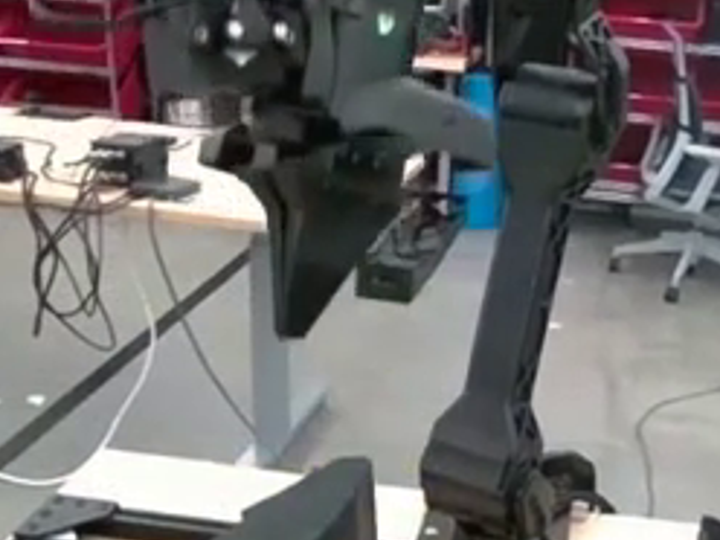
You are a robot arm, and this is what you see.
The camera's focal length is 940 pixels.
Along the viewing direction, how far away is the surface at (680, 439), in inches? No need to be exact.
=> 105 inches
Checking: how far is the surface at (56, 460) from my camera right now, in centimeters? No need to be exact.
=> 256 centimeters
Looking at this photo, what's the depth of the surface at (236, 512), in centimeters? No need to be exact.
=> 84 centimeters
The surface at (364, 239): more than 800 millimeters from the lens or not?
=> No
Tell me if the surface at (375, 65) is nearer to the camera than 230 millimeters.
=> No
